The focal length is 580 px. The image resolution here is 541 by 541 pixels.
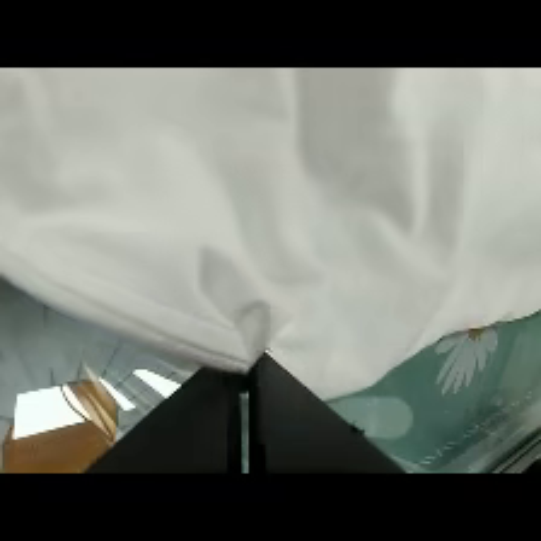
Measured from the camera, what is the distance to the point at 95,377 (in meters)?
0.18

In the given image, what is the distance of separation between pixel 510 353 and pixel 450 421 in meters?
0.10

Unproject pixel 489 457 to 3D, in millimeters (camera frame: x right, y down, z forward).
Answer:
(221, 166, 541)

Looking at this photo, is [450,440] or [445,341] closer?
[445,341]

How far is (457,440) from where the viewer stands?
1.501ft

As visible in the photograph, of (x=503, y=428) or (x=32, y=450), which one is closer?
(x=32, y=450)

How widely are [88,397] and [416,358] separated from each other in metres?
0.23

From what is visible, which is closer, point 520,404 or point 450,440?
point 450,440

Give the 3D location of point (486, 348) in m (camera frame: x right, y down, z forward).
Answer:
(0.176, 0.052, 0.434)

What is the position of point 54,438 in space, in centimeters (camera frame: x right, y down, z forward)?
(-6.0, 4.8, 17.5)

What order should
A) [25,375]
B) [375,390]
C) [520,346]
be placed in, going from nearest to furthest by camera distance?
[25,375] → [375,390] → [520,346]

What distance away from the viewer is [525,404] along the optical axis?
1.878 ft

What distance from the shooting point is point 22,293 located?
0.498ft

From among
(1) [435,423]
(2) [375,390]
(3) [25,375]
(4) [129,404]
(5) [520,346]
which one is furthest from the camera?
(5) [520,346]

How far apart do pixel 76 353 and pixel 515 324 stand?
15.52 inches

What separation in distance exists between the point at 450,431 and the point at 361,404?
157 millimetres

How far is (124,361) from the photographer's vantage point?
184mm

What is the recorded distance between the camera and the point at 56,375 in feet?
0.55

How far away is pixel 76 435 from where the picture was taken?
180mm

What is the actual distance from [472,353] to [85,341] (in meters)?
0.32

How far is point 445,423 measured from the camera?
42.4cm

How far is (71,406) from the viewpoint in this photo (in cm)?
17.6

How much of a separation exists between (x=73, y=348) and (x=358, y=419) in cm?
19.6
